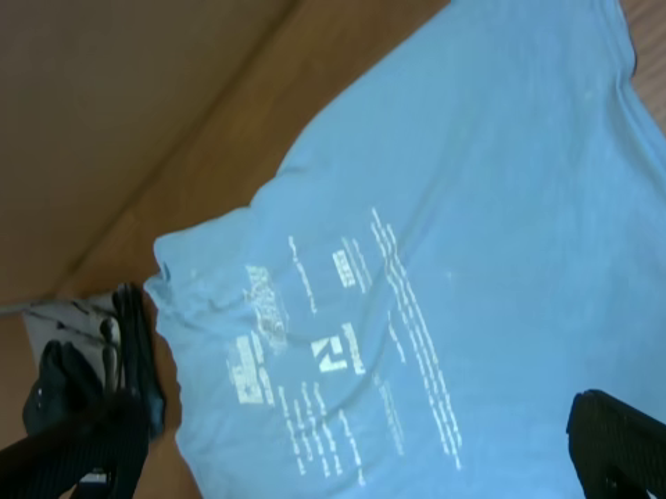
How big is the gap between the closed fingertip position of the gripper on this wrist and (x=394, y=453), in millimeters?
415

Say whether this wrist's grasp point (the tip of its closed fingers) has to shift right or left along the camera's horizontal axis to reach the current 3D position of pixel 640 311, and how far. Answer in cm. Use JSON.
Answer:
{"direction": "right", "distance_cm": 22.3}

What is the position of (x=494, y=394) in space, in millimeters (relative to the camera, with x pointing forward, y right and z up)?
(394, 145, -130)

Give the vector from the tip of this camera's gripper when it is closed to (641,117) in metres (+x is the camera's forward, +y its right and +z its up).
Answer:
(0.219, 0.221, 0.132)

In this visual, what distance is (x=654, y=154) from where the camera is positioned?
310 mm

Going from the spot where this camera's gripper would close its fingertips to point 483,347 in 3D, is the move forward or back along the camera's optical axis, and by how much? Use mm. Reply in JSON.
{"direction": "forward", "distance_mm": 304}

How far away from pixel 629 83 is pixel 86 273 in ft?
3.049

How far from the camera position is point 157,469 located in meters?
0.766

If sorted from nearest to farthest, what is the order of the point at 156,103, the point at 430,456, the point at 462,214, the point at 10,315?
the point at 462,214 < the point at 430,456 < the point at 156,103 < the point at 10,315

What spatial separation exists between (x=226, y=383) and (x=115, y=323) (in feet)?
0.681

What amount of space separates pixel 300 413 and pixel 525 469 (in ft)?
0.877

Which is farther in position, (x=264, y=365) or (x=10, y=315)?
(x=10, y=315)

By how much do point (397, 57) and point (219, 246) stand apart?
1.142ft

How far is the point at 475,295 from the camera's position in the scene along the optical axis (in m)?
0.402

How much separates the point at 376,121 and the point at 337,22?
125 mm

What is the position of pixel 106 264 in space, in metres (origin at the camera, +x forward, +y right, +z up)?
(0.853, -0.417, -0.027)

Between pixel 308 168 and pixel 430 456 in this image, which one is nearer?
pixel 430 456

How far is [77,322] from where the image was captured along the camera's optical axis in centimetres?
73.0

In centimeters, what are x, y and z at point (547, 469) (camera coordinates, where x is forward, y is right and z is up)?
(36.6, 18.0, -18.5)

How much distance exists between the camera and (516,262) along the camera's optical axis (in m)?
0.377

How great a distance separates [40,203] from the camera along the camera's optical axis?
0.675 metres

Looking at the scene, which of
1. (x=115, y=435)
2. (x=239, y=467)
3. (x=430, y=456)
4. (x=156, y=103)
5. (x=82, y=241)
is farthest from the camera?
(x=82, y=241)

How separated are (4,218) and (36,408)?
0.957 ft

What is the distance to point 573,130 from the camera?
1.128 feet

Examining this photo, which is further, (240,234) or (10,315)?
(10,315)

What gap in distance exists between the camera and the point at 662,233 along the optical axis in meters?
0.309

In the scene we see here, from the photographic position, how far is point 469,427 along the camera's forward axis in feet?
1.345
